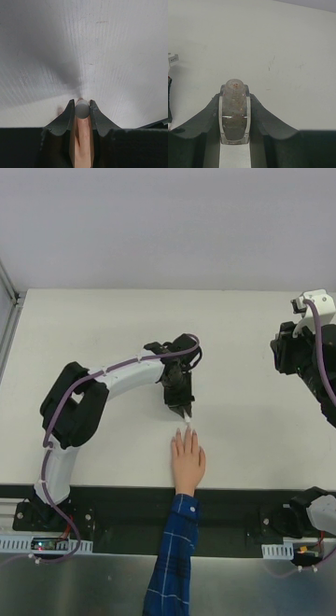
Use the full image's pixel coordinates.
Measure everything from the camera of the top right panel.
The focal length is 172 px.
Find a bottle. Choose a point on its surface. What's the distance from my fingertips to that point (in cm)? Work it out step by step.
Where the fingertips would meet: pixel (235, 97), depth ≈ 14.9 cm
Bottle: pixel (235, 118), depth ≈ 10.9 cm
Ahead = object depth - fingertip depth = 10.9 - 14.9 = -4.0 cm
Right of the fingertips ≈ 0.0 cm
Down from the fingertips ≈ 0.9 cm
Distance = sqrt(ahead^2 + right^2 + down^2) = sqrt((-4.0)^2 + 0.0^2 + 0.9^2) = 4.1 cm
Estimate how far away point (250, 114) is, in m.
0.11
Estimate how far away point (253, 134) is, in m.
0.09
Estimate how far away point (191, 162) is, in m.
0.06
